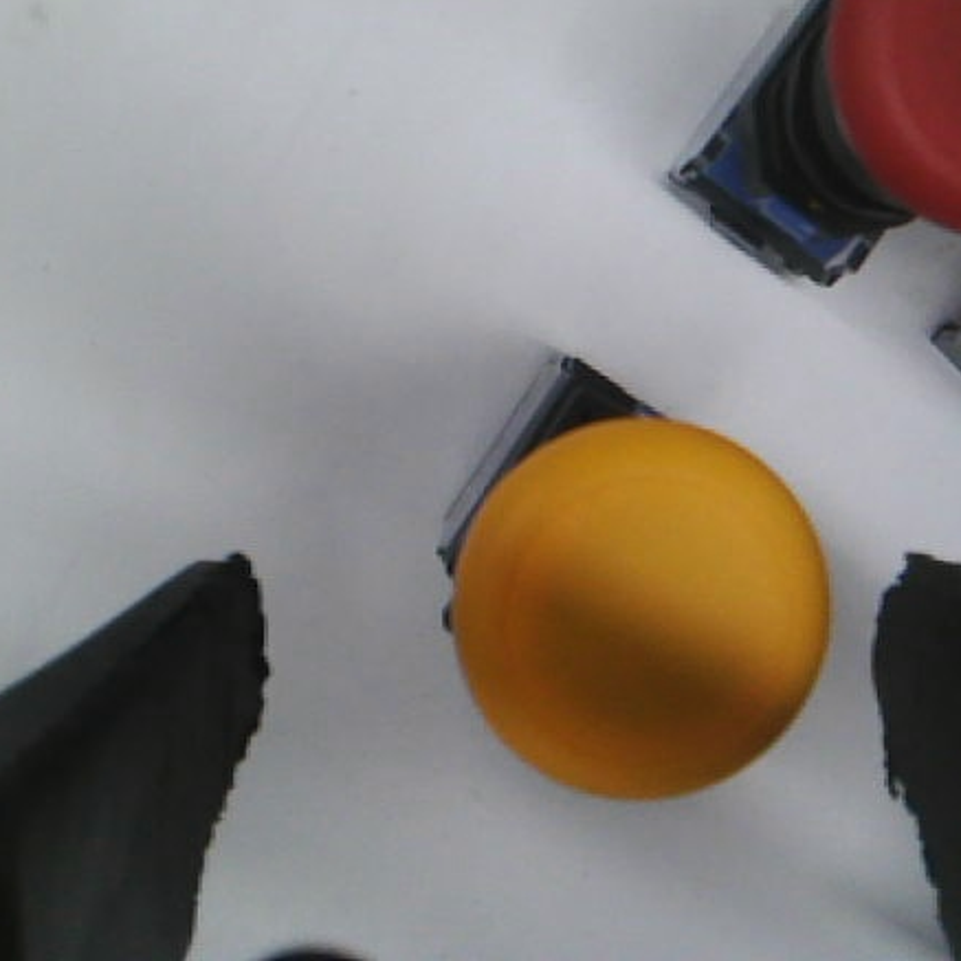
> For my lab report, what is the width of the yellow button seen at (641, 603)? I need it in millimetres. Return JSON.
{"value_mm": 38}
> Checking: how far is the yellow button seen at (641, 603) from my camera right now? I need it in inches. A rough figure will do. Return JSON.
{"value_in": 4}
